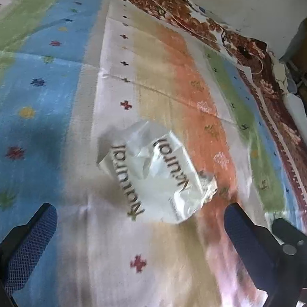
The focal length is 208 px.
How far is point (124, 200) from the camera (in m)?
0.240
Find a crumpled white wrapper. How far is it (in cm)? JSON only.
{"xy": [157, 175], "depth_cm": 22.0}
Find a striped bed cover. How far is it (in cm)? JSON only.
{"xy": [1, 114], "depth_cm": 21.7}
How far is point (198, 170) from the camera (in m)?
0.333
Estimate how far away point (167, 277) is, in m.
0.208
